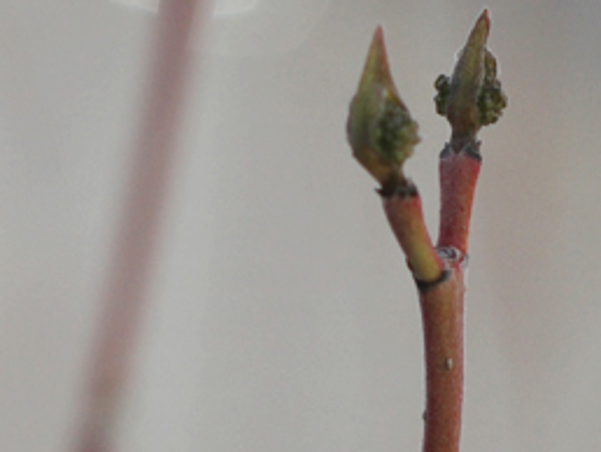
### How broad is the pair of buds located at (397,124), in metres? Answer in a sentence.
The estimated width of the pair of buds located at (397,124) is 0.01 metres.

